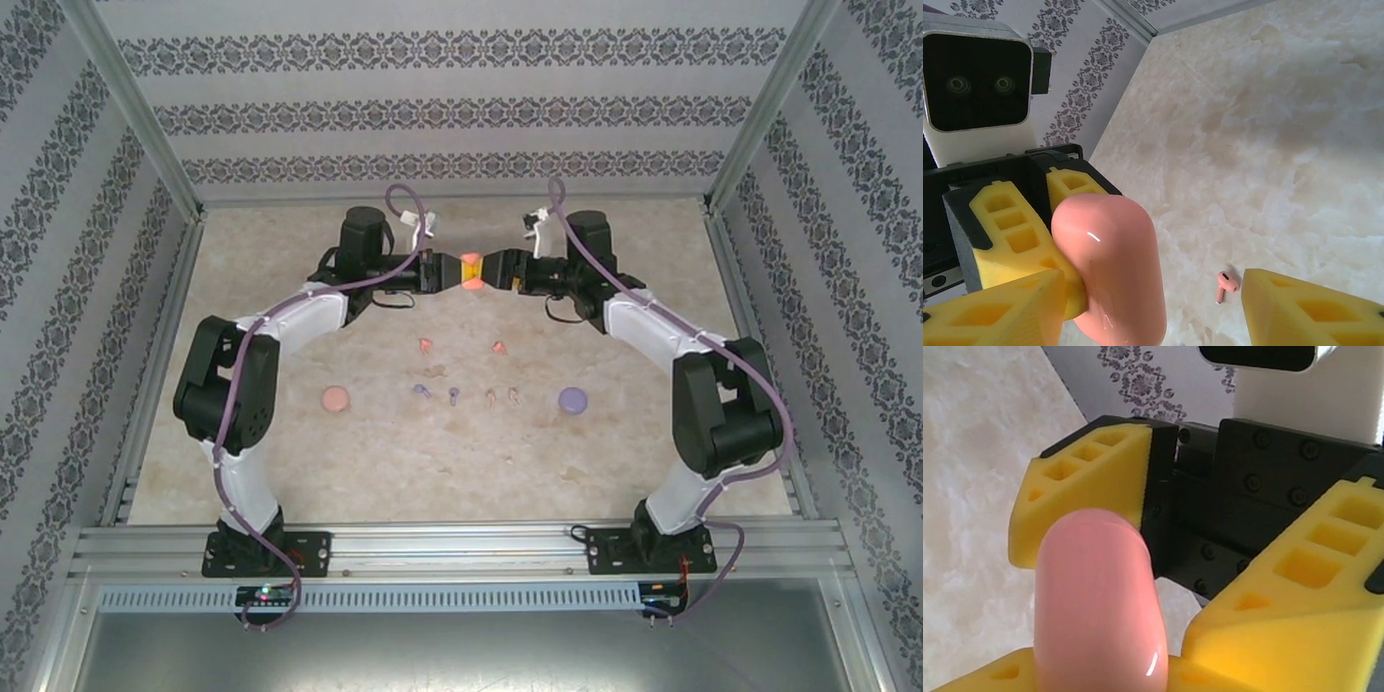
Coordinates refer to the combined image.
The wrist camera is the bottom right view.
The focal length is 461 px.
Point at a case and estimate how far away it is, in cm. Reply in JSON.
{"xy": [1095, 624], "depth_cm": 6.5}
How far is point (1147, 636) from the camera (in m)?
0.066
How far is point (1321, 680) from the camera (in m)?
0.086
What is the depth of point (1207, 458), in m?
0.179
